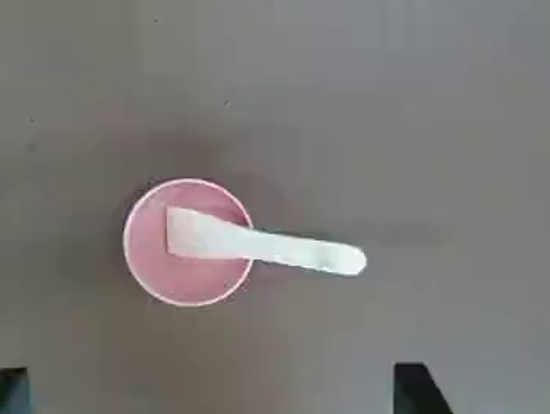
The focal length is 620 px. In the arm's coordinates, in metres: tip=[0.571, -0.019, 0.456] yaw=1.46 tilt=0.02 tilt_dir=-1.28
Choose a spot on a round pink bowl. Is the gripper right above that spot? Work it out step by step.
Round pink bowl: pixel (183, 282)
Where the gripper would land: (254, 152)
Offset right in the picture ≈ -0.068 m
Offset up in the picture ≈ -0.120 m
Picture right, in the arm's axes = (cos(yaw), sin(yaw)) = (cos(1.46), sin(1.46)) = (0.111, 0.994)
Picture up, in the arm's axes = (-sin(yaw), cos(yaw)) = (-0.994, 0.111)
Move = offset right × picture right + offset up × picture up = -0.068 × (0.111, 0.994) + (-0.120) × (-0.994, 0.111) = (0.112, -0.081) m
Goal = tip + move = (0.571, -0.019) + (0.112, -0.081) = (0.683, -0.100) m
Length of the move = √(0.112² + (-0.081)²) = 0.138 m
Lined up (within 0.02 m)? 0.138 ≥ 0.02, so no
